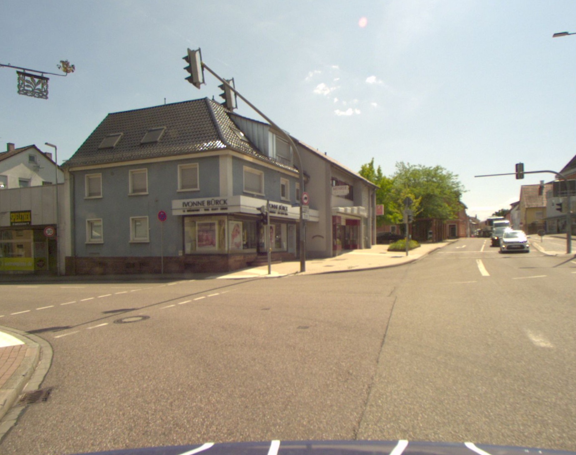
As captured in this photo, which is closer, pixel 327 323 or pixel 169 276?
pixel 327 323

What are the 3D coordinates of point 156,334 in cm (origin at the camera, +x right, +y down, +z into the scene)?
(-268, 216, 740)

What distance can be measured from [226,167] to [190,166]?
2140mm

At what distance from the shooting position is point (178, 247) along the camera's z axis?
20423 millimetres

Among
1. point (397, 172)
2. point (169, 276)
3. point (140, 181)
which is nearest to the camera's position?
point (169, 276)

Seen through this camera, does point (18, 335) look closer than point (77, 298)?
Yes

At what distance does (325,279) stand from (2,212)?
76.0 ft

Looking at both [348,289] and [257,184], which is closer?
[348,289]

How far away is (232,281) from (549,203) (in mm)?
65715

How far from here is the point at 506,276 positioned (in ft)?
47.6

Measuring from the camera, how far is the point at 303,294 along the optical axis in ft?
38.7

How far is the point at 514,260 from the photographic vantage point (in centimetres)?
2129

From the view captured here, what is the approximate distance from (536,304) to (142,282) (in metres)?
16.4

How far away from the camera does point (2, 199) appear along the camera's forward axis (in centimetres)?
2520

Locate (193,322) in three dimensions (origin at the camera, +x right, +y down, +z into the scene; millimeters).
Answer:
(-2139, 2143, 8283)

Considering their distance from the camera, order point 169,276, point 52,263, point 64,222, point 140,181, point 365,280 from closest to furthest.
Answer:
point 365,280 < point 169,276 < point 140,181 < point 64,222 < point 52,263

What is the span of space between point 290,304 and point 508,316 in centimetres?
506

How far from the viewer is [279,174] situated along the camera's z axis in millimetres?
24780

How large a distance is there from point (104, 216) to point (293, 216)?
37.3 feet

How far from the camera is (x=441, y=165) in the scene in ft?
157

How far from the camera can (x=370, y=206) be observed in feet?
117

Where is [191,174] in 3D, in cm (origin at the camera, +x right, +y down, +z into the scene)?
(-529, -285, 2050)

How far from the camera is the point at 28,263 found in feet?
86.0
